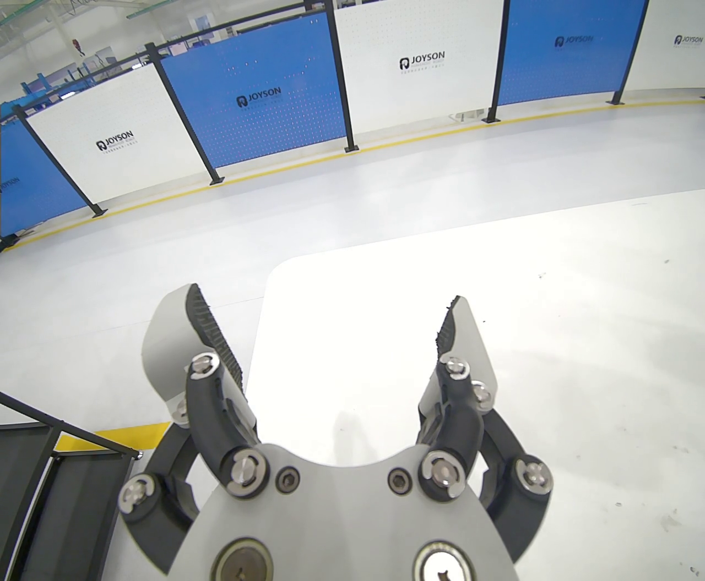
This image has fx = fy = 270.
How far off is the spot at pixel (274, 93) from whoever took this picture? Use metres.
around 2.295 metres

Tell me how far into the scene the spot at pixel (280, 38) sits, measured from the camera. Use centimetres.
around 201.9 centimetres

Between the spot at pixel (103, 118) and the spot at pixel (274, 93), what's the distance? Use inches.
around 62.0 inches

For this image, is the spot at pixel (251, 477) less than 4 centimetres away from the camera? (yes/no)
no

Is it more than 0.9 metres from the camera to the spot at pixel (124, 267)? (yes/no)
yes

